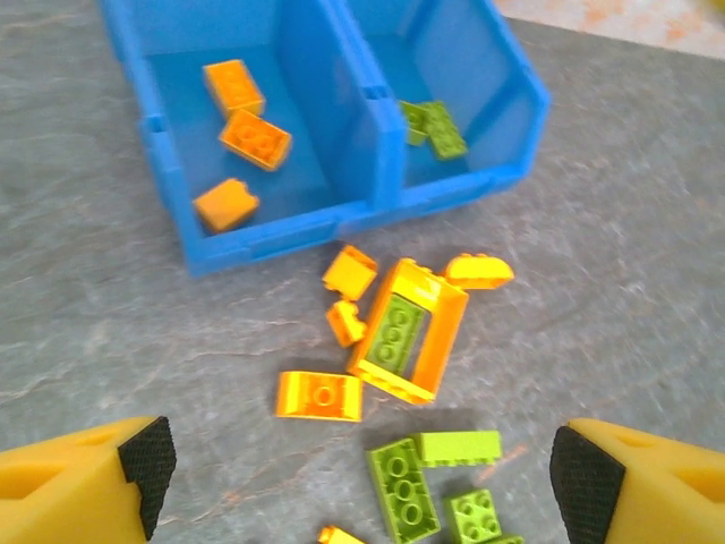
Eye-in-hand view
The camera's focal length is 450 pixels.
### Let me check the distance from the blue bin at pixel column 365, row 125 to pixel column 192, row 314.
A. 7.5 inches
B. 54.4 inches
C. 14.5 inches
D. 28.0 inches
A

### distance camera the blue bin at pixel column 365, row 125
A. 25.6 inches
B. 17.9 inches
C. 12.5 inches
C

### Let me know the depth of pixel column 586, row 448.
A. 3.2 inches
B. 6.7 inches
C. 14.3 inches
A

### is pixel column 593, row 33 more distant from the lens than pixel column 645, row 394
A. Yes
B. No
A

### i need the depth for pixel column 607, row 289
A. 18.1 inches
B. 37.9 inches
A

